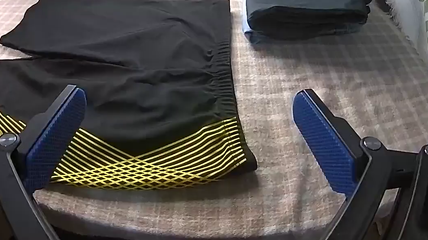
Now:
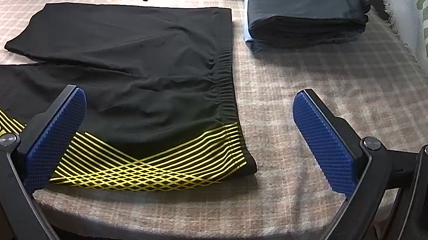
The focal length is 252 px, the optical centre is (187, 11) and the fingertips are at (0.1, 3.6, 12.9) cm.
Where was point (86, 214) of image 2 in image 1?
[81, 213]
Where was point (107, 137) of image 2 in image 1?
[103, 133]
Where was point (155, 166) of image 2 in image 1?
[152, 163]
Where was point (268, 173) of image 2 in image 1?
[269, 170]
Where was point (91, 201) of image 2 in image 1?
[87, 201]
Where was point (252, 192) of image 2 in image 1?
[252, 190]
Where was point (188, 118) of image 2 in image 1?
[186, 113]
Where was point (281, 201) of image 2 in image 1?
[283, 199]
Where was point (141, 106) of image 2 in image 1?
[138, 101]
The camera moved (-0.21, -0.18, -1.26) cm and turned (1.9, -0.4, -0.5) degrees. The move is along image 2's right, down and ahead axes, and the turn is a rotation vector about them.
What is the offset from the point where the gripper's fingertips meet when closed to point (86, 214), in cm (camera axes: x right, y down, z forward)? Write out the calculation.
In image 1: (81, 213)
Lens distortion: significant, but it mostly cancels in the depth
Corrected for the turn = (81, 213) rotated by (-1.9, 0.4, 0.5) degrees = (78, 226)
Parallax in y = 226 − 214 = 12 px
Pixels from centre = 226 − 11 = 215 px
Depth = (focal length × move down − pixels from centre × move ahead) ÷ parallax = (252 × (-0.18) − 215 × (-1.26)) ÷ 12 = (-45.36 − (-270.9)) ÷ 12 = 225.54 ÷ 12 = 18.8 cm
Right of the camera ≈ -11.0 cm
Down from the camera ≈ 22.0 cm
Offset = (right, down, depth) − fingertips = (-11.0, 22.0, 18.8) − (0.1, 3.6, 12.9) = (-11.1, 18.4, 5.9) cm
Between the fingers? no
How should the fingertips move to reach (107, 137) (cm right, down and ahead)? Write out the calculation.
In image 1: (103, 133)
Lens distortion: too large to triangulate
Depth by eye ≈ 28.1 cm
Right of the camera ≈ -10.2 cm
Down from the camera ≈ 16.1 cm
Offset = (right, down, depth) − fingertips = (-10.2, 16.1, 28.1) − (0.1, 3.6, 12.9) = (-10.3, 12.5, 15.2) cm
Between the fingers? no
